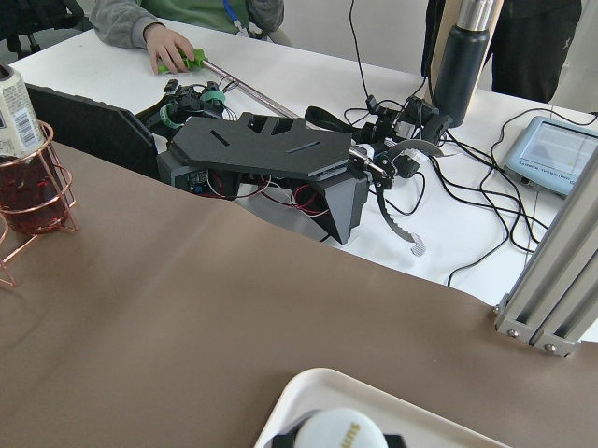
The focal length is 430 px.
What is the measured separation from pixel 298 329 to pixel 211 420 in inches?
4.36

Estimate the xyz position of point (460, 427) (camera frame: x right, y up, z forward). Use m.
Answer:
(0.125, -0.160, 0.336)

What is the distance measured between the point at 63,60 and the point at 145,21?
223 millimetres

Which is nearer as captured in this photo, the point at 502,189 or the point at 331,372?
the point at 331,372

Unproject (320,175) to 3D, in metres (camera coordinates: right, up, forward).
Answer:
(0.026, 0.059, 0.547)

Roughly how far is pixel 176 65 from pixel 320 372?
862mm

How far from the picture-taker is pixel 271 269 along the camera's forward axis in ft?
1.524

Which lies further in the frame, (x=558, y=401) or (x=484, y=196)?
(x=484, y=196)

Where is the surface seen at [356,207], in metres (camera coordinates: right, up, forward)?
(0.080, 0.021, 0.615)

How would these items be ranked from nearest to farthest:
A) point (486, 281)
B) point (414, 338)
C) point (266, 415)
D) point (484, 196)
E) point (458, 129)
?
point (266, 415)
point (414, 338)
point (486, 281)
point (484, 196)
point (458, 129)

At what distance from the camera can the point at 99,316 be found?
42.0 centimetres

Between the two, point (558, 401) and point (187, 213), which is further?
point (187, 213)

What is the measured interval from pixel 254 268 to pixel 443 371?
211mm

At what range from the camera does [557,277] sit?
348 millimetres

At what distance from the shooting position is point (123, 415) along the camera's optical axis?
1.156ft

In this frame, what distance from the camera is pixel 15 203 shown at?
1.482ft

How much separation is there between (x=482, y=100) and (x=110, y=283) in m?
0.848

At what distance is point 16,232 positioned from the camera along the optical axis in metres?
0.496

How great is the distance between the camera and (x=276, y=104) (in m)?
0.797

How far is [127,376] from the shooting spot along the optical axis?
377 millimetres

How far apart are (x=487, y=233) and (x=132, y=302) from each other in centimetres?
51.1

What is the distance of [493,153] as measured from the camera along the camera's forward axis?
2.641 feet

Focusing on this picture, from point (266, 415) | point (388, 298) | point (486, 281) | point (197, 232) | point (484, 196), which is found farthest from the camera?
point (484, 196)
